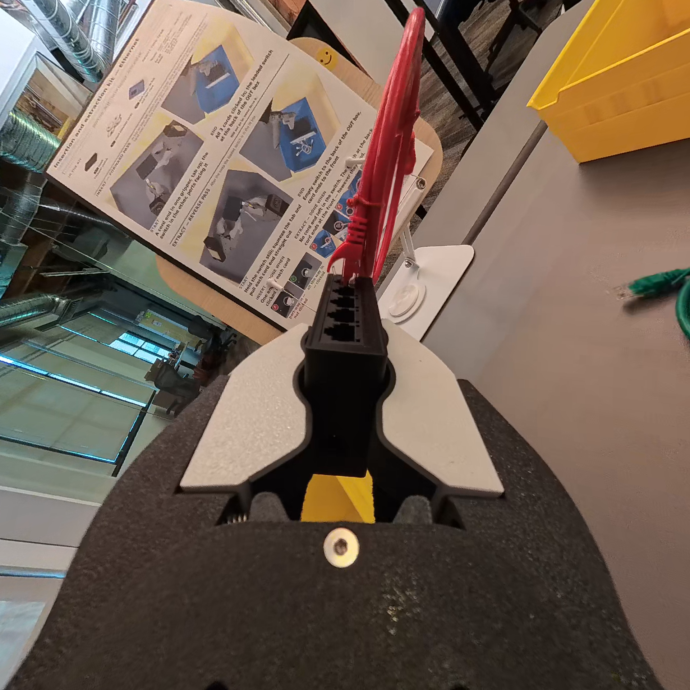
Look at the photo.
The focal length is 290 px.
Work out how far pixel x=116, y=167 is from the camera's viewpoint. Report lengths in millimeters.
354 millimeters
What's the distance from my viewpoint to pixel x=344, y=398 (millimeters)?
89 millimeters
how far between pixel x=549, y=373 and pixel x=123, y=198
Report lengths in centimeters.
50.5 centimeters
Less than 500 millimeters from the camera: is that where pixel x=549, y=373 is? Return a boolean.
True
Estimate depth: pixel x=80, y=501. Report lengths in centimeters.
238.5 centimeters
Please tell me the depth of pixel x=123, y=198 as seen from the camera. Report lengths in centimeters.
34.7 centimeters
